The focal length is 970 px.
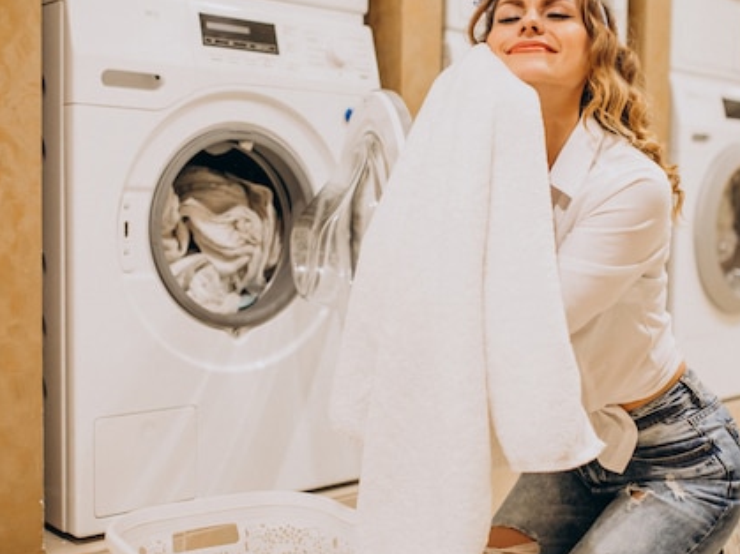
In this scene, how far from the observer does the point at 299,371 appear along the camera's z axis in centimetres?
203

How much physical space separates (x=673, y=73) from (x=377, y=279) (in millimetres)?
1981

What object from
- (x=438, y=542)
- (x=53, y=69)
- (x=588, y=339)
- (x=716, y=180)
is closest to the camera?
(x=438, y=542)

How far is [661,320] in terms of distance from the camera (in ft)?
4.67

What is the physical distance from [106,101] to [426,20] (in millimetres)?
845

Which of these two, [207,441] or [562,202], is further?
[207,441]

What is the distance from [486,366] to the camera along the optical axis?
3.68 feet

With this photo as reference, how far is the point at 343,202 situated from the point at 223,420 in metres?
0.49

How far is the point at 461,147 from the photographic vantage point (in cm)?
114

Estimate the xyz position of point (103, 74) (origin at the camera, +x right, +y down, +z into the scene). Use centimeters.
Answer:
(-48, -36, 175)

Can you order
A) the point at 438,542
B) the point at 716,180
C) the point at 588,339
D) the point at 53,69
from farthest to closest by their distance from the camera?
the point at 716,180
the point at 53,69
the point at 588,339
the point at 438,542

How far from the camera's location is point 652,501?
1393 mm

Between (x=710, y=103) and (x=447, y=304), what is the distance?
2.08 m

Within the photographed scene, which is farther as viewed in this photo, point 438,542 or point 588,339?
point 588,339

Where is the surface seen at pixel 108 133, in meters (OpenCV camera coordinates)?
(-0.47, -0.26, 1.75)

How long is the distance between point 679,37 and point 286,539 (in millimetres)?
2090

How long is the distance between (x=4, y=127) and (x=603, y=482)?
1.14 m

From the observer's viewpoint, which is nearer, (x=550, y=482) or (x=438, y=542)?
(x=438, y=542)

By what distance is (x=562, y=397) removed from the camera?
1084 millimetres

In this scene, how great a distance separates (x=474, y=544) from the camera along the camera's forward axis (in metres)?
1.09

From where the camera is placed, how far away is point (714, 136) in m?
2.87

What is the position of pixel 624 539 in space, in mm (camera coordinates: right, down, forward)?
(358, 370, 1362)

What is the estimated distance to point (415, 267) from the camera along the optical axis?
3.71ft
